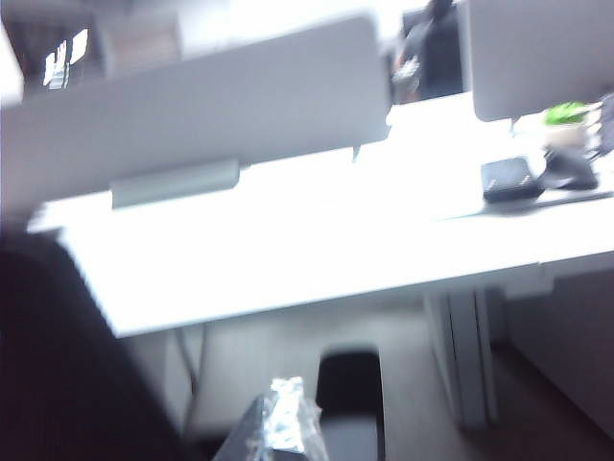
From this vantage point, how far off is the spot at pixel (256, 141)? Roughly is fine. I'd estimate 1196 millimeters.
If I'm looking through this camera, how far away is the spot at pixel (487, 61)? Roughly is fine. It's about 1091 millimeters away.
In terms of distance from the camera, does the spot at pixel (238, 250) exceed the spot at pixel (87, 171)? Write 1 for yes and 0 for no. 0
